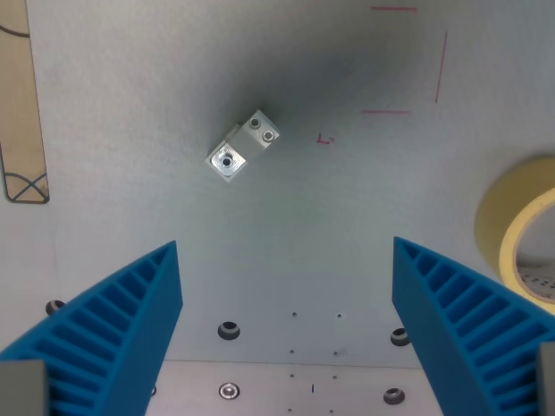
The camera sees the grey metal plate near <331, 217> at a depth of 0.40 m.
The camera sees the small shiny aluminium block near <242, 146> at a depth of 0.35 m.
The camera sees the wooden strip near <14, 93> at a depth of 0.36 m.
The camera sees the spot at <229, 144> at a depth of 0.36 m.
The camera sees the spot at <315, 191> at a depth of 0.39 m.
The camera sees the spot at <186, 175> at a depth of 0.39 m.
